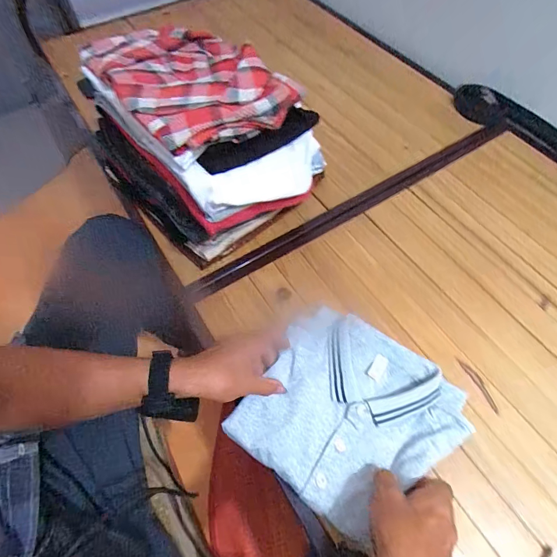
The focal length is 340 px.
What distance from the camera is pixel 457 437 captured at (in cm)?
43.2

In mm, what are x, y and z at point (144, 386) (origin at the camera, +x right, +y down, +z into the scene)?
(-148, 119, 379)

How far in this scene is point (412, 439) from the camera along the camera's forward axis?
435mm

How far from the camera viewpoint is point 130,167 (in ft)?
1.847

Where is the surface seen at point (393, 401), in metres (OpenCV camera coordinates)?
(0.148, 0.159, 0.444)

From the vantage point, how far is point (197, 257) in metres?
0.569

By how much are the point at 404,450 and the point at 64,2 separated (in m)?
1.301

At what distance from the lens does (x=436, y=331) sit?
585mm

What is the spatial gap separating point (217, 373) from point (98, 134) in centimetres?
48.7

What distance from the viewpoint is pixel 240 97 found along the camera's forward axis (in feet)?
1.417

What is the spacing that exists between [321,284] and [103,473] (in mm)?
396

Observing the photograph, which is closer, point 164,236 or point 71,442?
point 71,442

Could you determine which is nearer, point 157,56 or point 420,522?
point 420,522

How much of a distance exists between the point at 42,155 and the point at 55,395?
1097mm

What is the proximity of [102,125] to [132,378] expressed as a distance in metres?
0.430

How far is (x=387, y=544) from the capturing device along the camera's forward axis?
31.4cm

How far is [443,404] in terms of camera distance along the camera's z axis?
1.475 ft

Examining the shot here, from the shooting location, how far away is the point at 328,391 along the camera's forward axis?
45.7 cm

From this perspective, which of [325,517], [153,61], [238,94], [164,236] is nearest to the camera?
[325,517]

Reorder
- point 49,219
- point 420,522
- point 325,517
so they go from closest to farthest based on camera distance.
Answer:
point 420,522 < point 325,517 < point 49,219

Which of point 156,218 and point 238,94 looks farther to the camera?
point 156,218

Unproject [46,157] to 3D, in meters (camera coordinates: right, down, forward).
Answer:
(-0.767, -0.403, 1.142)

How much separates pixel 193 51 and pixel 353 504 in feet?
2.106
